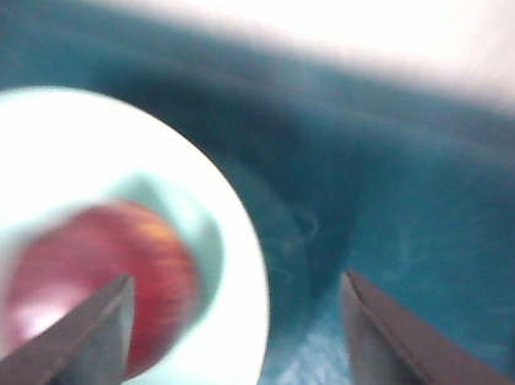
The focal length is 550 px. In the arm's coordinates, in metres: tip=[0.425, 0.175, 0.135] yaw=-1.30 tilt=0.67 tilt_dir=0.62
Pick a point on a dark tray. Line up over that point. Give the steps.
Dark tray: pixel (460, 204)
Spot straight below the gripper: (300, 296)
Offset right in the image ≈ 0.061 m
Offset up in the image ≈ 0.035 m
Image right, in the arm's axes = (cos(yaw), sin(yaw)) = (cos(-1.30), sin(-1.30)) = (0.267, -0.964)
Image up, in the arm's axes = (-sin(yaw), cos(yaw)) = (0.964, 0.267)
Move = offset right × image right + offset up × image up = 0.061 × (0.267, -0.964) + 0.035 × (0.964, 0.267) = (0.050, -0.049) m
Target = tip + move = (0.425, 0.175) + (0.050, -0.049) = (0.475, 0.126) m
Length of the move = √(0.050² + (-0.049)²) = 0.070 m
Already lined up (within 0.02 m)? 0.070 ≥ 0.02, so no
